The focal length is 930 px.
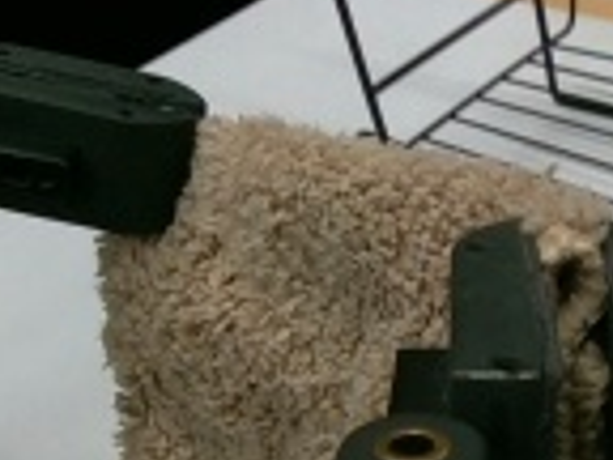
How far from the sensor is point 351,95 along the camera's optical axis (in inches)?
20.06

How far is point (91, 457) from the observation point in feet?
1.151

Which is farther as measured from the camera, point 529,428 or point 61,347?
point 61,347

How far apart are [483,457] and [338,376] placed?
0.267 feet

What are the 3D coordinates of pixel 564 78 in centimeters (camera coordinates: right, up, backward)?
(13.1, 7.7, -45.6)

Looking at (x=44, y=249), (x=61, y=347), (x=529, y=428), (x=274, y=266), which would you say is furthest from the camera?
(x=44, y=249)

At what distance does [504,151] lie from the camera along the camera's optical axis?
42.2cm

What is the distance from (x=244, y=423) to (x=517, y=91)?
1.104ft

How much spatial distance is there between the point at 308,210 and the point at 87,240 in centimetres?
34.0

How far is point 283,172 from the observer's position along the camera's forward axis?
15.9 cm

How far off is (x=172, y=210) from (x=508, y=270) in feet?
0.316

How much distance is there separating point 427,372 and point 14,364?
13.84 inches

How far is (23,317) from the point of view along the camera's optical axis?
43.8cm

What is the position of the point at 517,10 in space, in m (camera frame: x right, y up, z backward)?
(0.125, 0.130, -0.538)

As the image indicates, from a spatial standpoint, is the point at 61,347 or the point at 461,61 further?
the point at 461,61

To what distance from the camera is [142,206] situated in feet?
0.566

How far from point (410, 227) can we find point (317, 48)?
0.455 meters

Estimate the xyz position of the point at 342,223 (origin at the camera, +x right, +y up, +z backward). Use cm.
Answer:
(0.6, 0.1, -14.3)

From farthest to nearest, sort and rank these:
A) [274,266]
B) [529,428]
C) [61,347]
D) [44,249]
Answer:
[44,249]
[61,347]
[274,266]
[529,428]

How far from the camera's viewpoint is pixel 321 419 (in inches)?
5.93

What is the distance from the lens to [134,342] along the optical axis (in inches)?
7.19

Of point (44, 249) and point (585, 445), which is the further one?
point (44, 249)

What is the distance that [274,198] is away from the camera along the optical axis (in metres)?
0.159
